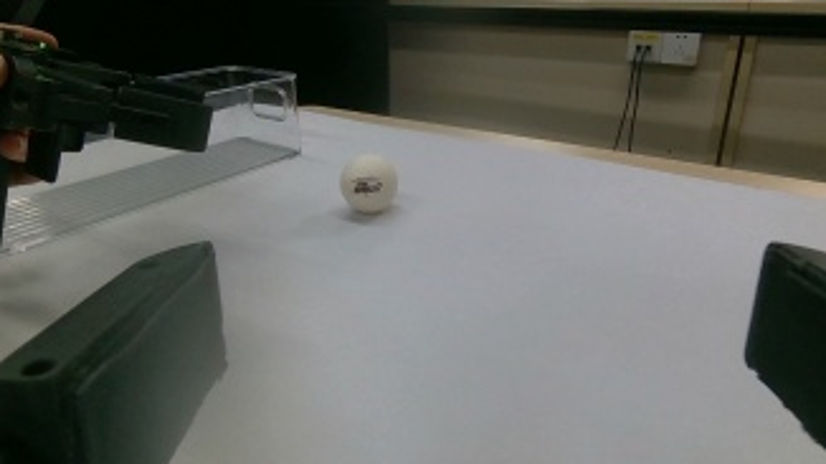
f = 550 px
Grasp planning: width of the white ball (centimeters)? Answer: 3.7
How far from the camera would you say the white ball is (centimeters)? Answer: 36.6
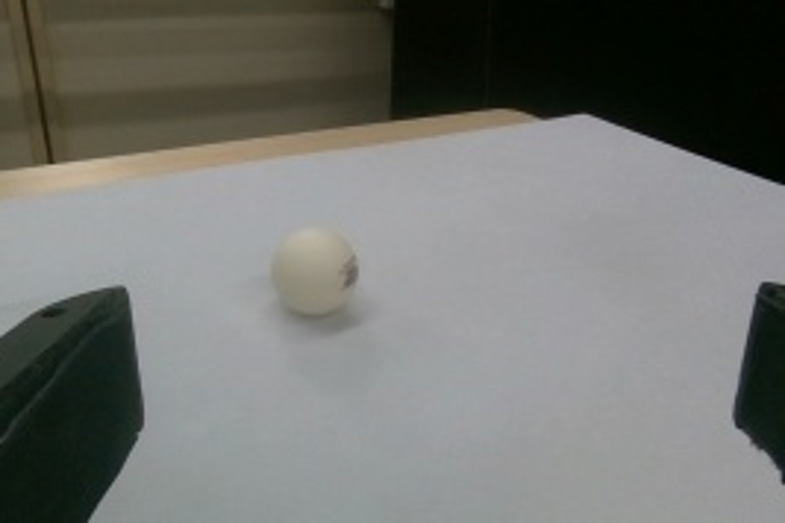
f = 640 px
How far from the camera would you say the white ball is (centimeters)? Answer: 27.8
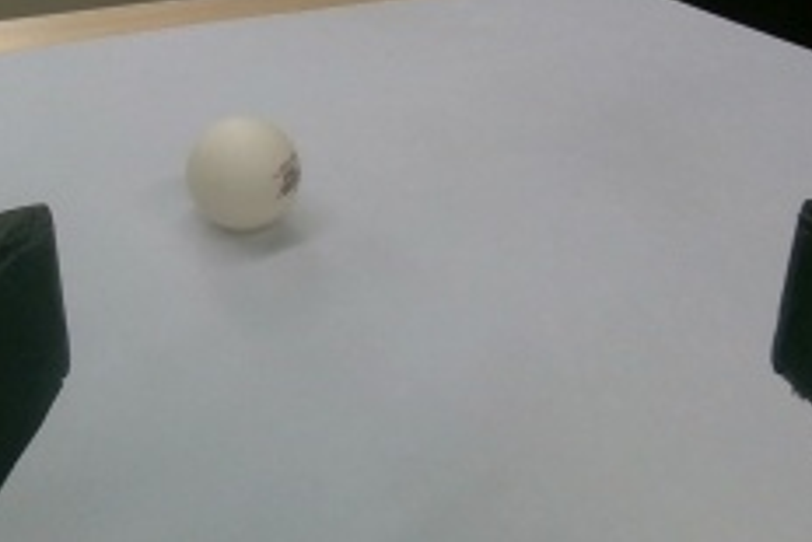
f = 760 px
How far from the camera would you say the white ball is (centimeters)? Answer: 25.3
